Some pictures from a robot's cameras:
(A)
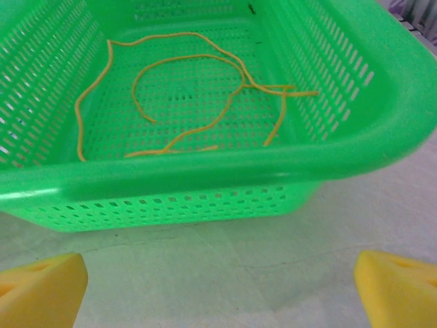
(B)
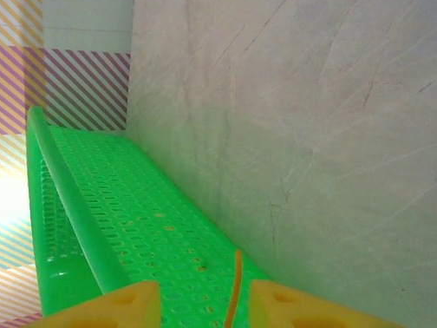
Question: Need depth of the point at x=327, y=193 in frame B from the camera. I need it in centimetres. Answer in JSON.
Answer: {"result_cm": 15.9}

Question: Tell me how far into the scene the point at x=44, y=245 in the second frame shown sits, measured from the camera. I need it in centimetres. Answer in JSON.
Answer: {"result_cm": 37.7}

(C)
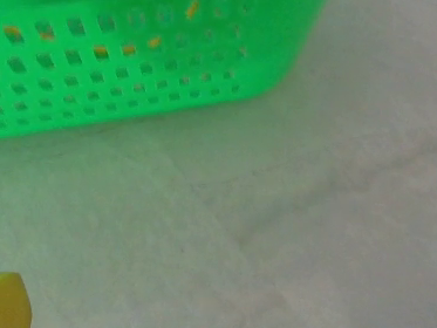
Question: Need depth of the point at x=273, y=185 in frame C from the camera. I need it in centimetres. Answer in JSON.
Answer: {"result_cm": 16.7}

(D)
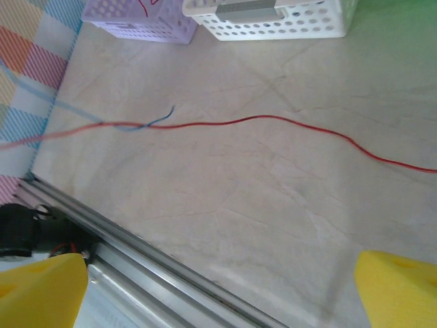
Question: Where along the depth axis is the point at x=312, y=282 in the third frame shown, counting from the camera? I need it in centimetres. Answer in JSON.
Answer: {"result_cm": 15.0}

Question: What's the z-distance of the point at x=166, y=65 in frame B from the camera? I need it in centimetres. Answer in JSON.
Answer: {"result_cm": 28.1}

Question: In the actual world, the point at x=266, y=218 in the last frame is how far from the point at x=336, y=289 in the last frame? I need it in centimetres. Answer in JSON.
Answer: {"result_cm": 10.0}

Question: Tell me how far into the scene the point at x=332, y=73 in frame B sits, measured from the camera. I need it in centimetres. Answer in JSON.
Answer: {"result_cm": 15.2}

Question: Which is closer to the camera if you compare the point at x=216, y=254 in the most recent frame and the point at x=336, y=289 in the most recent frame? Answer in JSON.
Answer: {"result": "point at x=336, y=289 in the most recent frame"}

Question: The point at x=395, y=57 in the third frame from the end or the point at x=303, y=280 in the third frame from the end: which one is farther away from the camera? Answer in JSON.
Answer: {"result": "point at x=303, y=280 in the third frame from the end"}

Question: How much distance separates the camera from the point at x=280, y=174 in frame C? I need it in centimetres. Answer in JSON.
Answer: {"result_cm": 17.0}

